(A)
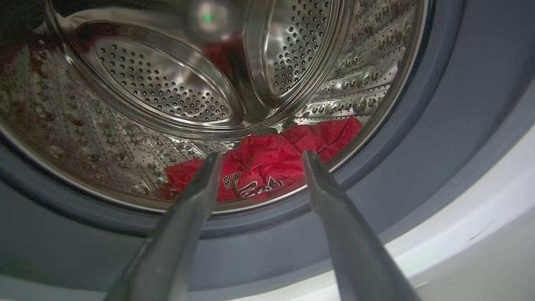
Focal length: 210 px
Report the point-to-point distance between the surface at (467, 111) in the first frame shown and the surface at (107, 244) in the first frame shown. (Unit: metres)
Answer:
0.281 m
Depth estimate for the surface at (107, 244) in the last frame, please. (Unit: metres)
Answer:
0.152 m
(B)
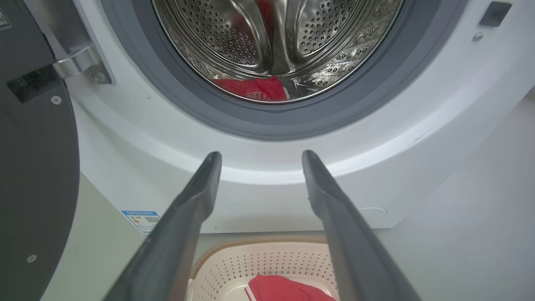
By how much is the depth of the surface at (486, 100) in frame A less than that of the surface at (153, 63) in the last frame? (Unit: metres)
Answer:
0.090 m
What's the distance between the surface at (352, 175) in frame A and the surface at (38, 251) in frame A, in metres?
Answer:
0.257 m
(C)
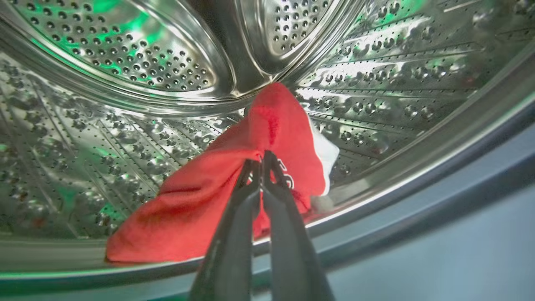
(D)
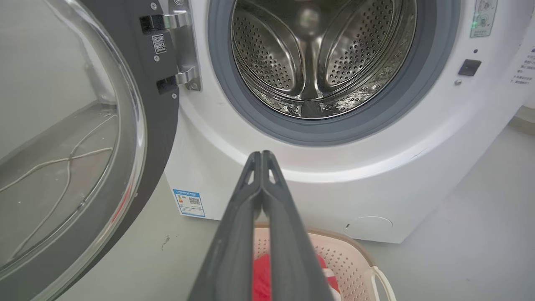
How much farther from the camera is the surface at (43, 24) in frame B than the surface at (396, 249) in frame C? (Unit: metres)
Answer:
0.039 m
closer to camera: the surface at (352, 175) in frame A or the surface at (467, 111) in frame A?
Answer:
the surface at (467, 111) in frame A
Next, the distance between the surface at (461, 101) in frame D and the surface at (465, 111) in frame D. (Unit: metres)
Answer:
0.016 m
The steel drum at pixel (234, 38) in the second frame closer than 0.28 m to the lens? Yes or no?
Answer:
no
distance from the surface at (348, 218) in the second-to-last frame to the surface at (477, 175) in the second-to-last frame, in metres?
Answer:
0.083 m
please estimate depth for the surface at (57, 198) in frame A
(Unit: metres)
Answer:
0.140 m
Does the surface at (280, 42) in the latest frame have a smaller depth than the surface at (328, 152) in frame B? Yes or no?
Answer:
no
